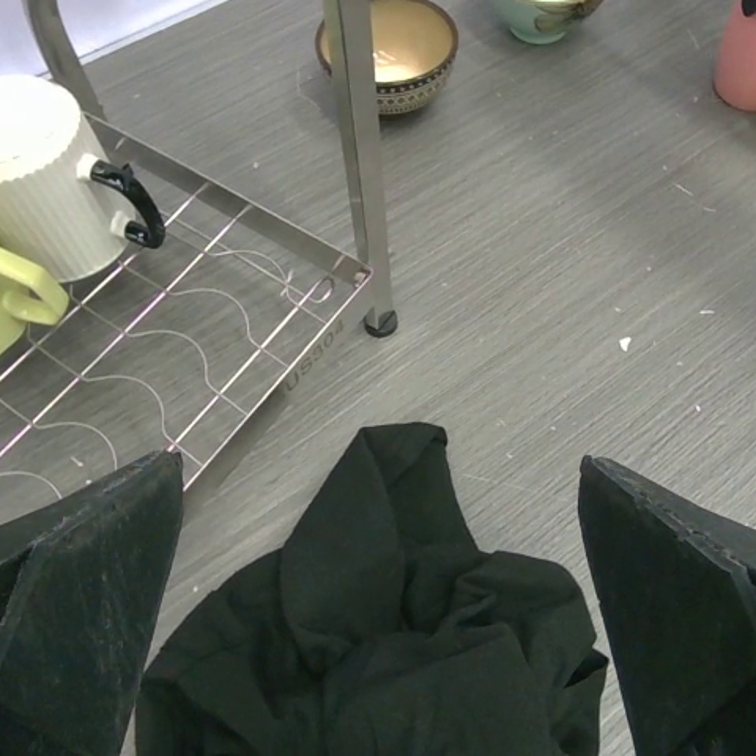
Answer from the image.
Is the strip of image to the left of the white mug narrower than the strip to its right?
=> Yes.
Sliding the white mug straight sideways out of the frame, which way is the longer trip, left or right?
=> Right.
